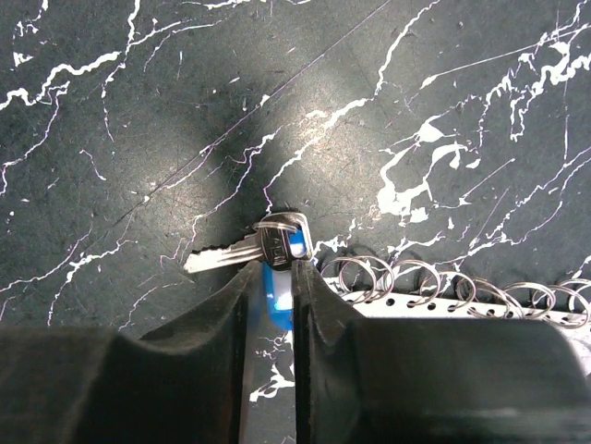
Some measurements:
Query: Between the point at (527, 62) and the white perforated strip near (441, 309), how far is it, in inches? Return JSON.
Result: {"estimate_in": 4.2}
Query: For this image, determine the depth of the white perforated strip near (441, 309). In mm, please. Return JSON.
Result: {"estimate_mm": 165}
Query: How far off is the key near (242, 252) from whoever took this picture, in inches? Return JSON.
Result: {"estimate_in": 5.9}
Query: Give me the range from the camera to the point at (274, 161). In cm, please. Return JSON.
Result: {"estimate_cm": 14.2}
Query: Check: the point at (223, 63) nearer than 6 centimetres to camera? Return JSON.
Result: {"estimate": false}
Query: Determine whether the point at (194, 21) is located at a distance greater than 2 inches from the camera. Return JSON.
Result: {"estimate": true}
